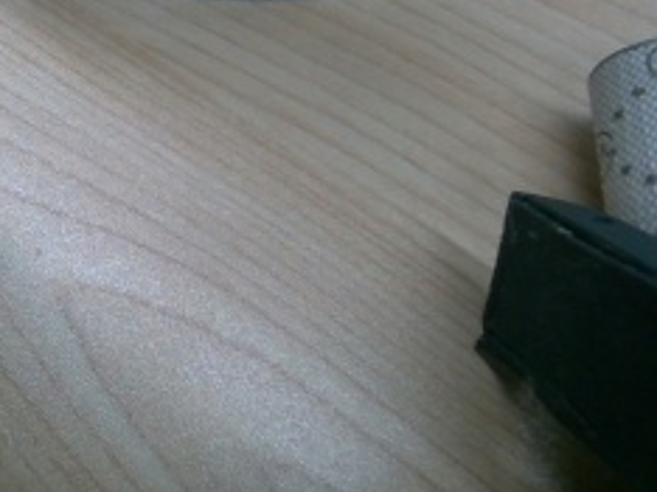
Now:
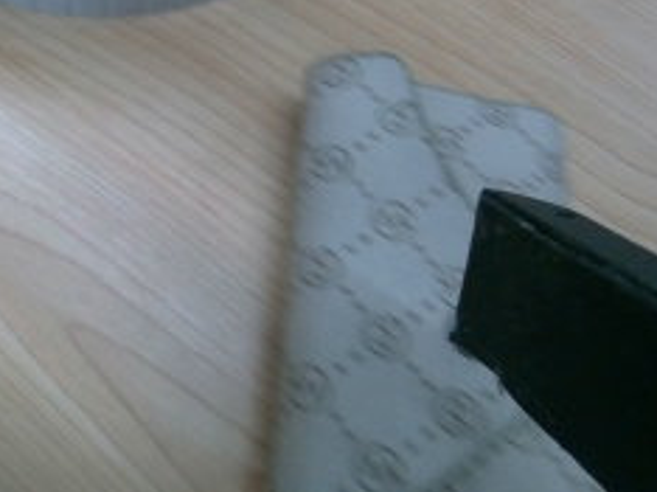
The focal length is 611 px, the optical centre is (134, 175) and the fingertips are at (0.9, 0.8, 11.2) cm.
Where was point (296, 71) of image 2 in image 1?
[551, 73]
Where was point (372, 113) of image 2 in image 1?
out of view
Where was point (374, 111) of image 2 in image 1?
out of view
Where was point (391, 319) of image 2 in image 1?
out of view
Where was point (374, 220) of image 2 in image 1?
out of view
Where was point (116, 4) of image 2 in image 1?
out of view
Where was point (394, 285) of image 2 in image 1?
out of view
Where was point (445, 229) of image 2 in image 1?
out of view
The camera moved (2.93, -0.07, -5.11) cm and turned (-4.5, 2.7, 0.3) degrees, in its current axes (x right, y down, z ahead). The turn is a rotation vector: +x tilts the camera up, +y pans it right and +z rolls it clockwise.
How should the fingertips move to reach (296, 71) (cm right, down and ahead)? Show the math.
Match in image 1: (551, 73)
Lens distortion: small
Without the rotation = (551, 73) rotated by (4.5, -2.7, -0.3) degrees = (516, 25)
Parallax in x = 516 - 296 = 220 px
Pixels from centre = 516 - 134 = 382 px
Depth = (focal length * move right - pixels from centre * move ahead) / parallax = (611 * 2.93 - 382 * (-5.11)) / 220 = (1790.23 - (-1952.02)) / 220 = 3742.25 / 220 = 17.0 cm
Right of the camera = (x - centre x) * depth / focal length = (296 - 134) * 17.0 / 611 = 4.5 cm
Down from the camera = (y - centre y) * depth / focal length = (71 - 175) * 17.0 / 611 = -2.9 cm
Offset = (right, down, depth) - fingertips = (4.5, -2.9, 17.0) - (0.9, 0.8, 11.2) = (3.6, -3.7, 5.8) cm
Would closing now pinch that exact spot? no
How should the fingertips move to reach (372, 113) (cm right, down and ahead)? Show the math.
Match in image 1: out of view, so can't triangulate
Estimated depth ~ 13.6 cm
Right of the camera = (x - centre x) * depth / focal length = (372 - 134) * 13.6 / 611 = 5.3 cm
Down from the camera = (y - centre y) * depth / focal length = (113 - 175) * 13.6 / 611 = -1.4 cm
Offset = (right, down, depth) - fingertips = (5.3, -1.4, 13.6) - (0.9, 0.8, 11.2) = (4.4, -2.2, 2.4) cm
Would closing now pinch that exact spot? no
